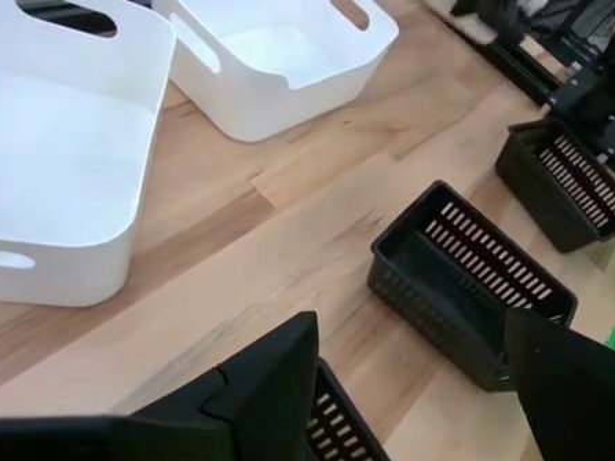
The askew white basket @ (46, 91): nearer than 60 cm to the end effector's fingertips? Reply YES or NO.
YES
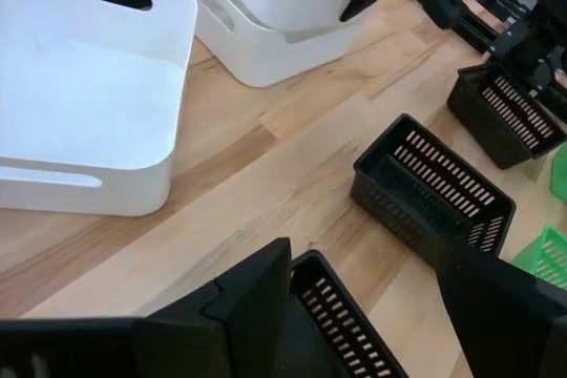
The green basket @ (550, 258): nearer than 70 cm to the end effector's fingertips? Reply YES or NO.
YES
